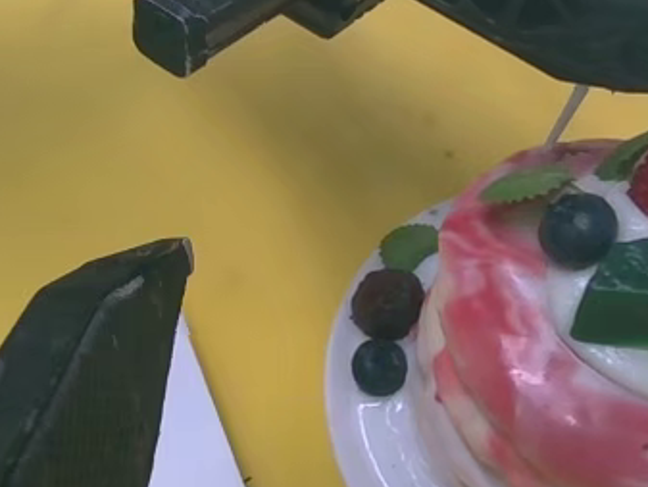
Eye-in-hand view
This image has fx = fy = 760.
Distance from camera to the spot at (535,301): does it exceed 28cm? No.
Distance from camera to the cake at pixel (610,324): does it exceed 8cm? Yes.
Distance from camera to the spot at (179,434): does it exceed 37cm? No.
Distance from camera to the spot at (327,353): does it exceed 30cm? No.
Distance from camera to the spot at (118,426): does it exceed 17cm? No.
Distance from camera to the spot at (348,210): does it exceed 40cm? No.
